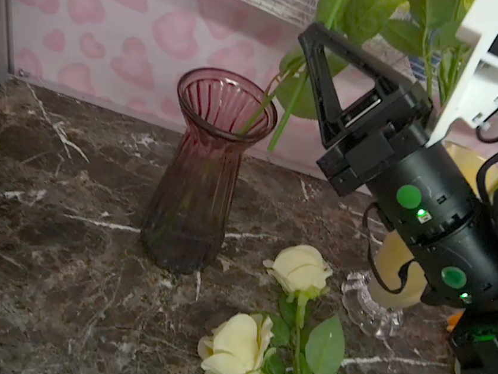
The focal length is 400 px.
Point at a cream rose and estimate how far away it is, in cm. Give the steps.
Position in the image: (230, 352)
Edge pixels: (202, 361), (261, 364)
Span in pixels = √((261 − 202)² + (364 − 361)²) = 59 px
Physical span ≈ 6.0 cm
Depth = focal length × physical span ÷ span in pixels = 400 × 6.0 ÷ 59 = 40.7 cm
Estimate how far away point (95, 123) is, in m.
0.60
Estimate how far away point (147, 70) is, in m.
0.63
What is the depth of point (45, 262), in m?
0.43
